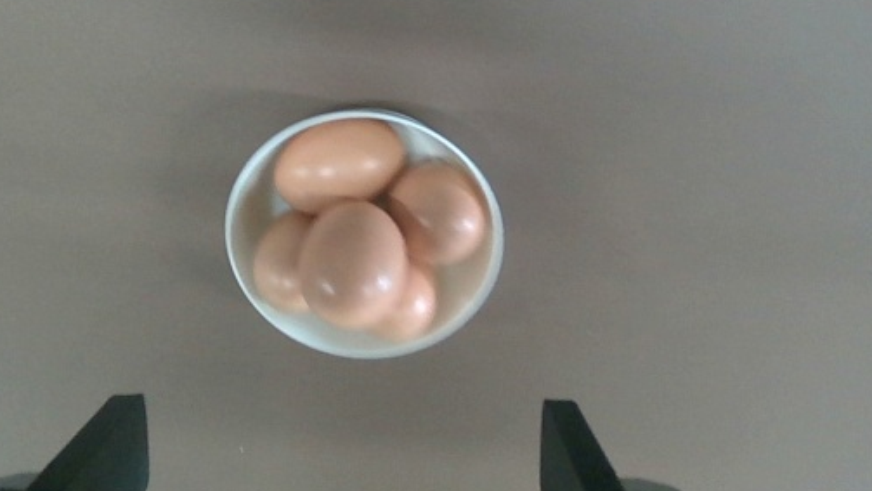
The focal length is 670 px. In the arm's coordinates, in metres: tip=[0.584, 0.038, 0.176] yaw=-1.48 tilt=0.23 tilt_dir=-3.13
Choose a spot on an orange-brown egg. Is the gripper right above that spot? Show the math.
Orange-brown egg: pixel (436, 207)
Going straight down, the gripper lands at: (372, 215)
Offset right in the image: about 0.027 m
Offset up in the image: about 0.001 m
Image right, in the arm's axes = (cos(yaw), sin(yaw)) = (cos(-1.48), sin(-1.48)) = (0.091, -0.996)
Image up, in the arm's axes = (-sin(yaw), cos(yaw)) = (0.996, 0.091)
Move = offset right * image right + offset up * image up = 0.027 * (0.091, -0.996) + 0.001 * (0.996, 0.091) = (0.003, -0.027) m
New position = tip + move = (0.584, 0.038) + (0.003, -0.027) = (0.587, 0.011) m
Length of the move = sqrt(0.003^2 + (-0.027)^2) = 0.027 m
Lined up (within 0.02 m)? 0.027 >= 0.02, so no
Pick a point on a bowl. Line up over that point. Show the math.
Bowl: pixel (255, 203)
Going straight down, the gripper lands at: (372, 215)
Offset right in the image: about -0.053 m
Offset up in the image: about -0.004 m
Image right, in the arm's axes = (cos(yaw), sin(yaw)) = (cos(-1.48), sin(-1.48)) = (0.091, -0.996)
Image up, in the arm's axes = (-sin(yaw), cos(yaw)) = (0.996, 0.091)
Move = offset right * image right + offset up * image up = -0.053 * (0.091, -0.996) + (-0.004) * (0.996, 0.091) = (-0.009, 0.052) m
New position = tip + move = (0.584, 0.038) + (-0.009, 0.052) = (0.575, 0.090) m
Length of the move = sqrt((-0.009)^2 + 0.052^2) = 0.053 m
Lined up already (within 0.02 m)? 0.053 >= 0.02, so no
